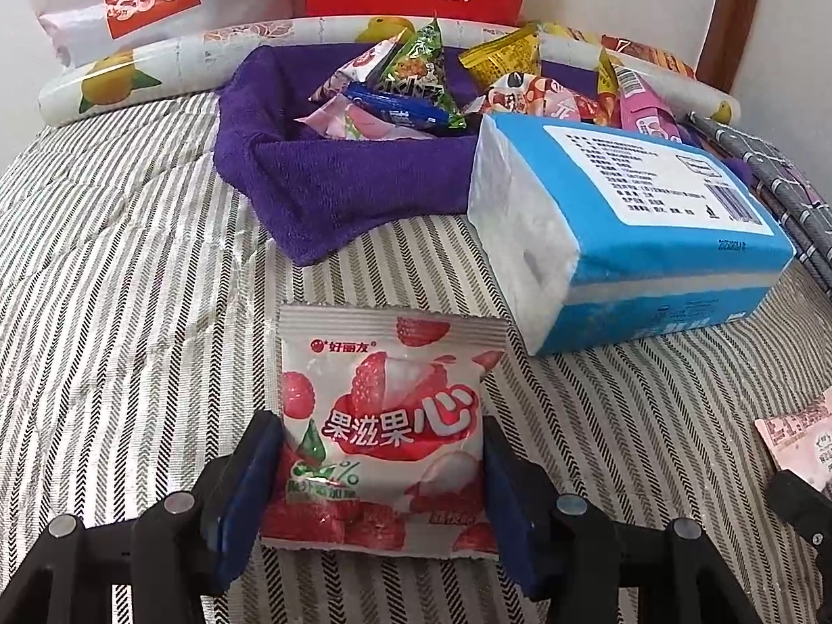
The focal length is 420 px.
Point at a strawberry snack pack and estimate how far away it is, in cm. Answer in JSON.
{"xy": [379, 470], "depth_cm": 9.6}
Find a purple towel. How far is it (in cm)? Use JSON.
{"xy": [315, 191], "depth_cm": 16.5}
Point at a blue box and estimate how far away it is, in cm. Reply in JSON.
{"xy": [612, 235], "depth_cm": 10.8}
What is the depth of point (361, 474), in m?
0.096
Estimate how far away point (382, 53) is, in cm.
17.7
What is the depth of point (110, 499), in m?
0.103
